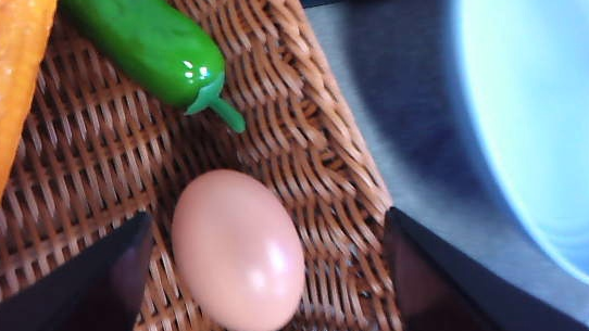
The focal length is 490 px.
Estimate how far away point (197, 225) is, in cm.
17.1
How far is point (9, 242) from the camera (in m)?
0.173
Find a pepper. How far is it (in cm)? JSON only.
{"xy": [161, 49], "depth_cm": 17.6}
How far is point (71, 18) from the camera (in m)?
0.185
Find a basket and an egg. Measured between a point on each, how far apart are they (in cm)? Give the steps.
Basket: pixel (105, 153), depth: about 19.3 cm
Egg: pixel (236, 242), depth: about 16.7 cm
Offset across the image: about 6.0 cm
Depth offset = 19.3 - 16.7 = 2.6 cm
Distance = sqrt(offset across the image^2 + depth offset^2) = sqrt(6.0^2 + 2.6^2) = 6.5 cm
